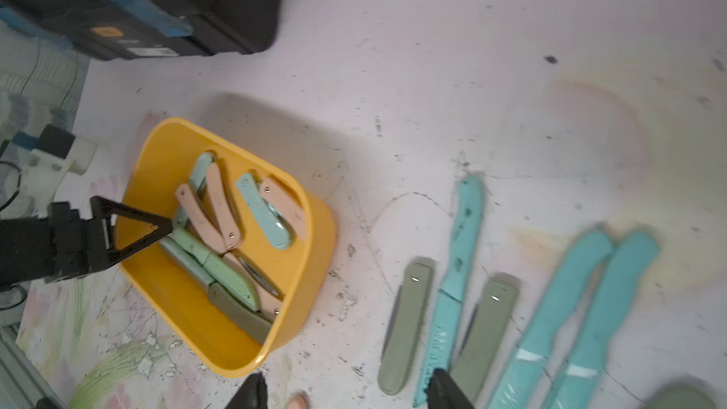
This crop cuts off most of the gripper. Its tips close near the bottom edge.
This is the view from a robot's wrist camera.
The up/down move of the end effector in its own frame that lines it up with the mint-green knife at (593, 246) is 2.4 cm down.
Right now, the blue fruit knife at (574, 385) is 18.9 cm from the gripper tips.
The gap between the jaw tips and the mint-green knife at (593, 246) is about 19.6 cm.
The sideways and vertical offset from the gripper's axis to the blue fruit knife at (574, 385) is 14.5 cm right and 9.6 cm down.
